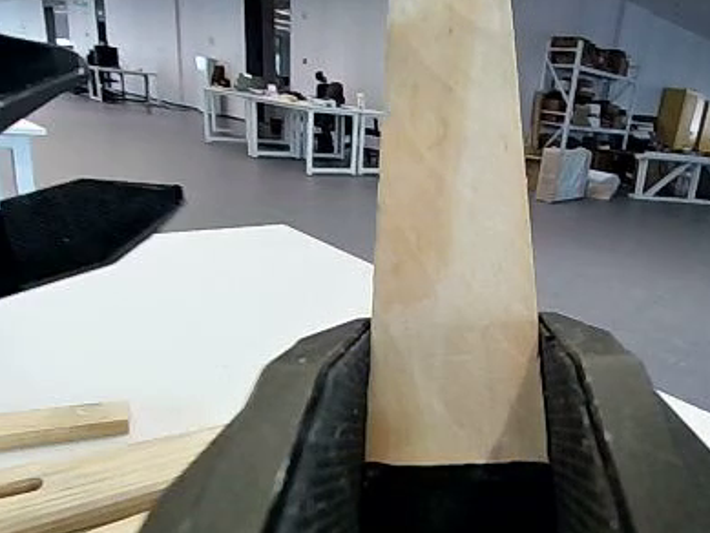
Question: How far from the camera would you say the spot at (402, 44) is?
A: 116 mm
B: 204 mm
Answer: A: 116 mm

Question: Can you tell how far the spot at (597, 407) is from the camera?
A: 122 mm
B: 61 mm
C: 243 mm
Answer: B: 61 mm

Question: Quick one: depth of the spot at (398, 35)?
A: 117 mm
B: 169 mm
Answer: A: 117 mm

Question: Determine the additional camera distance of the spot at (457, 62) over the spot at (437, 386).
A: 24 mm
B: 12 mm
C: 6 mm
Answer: A: 24 mm

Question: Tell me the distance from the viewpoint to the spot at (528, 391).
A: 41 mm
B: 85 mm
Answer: B: 85 mm

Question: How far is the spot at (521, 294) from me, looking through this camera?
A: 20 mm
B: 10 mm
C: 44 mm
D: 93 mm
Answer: D: 93 mm

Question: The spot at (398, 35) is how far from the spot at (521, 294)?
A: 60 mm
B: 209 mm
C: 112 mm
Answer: A: 60 mm

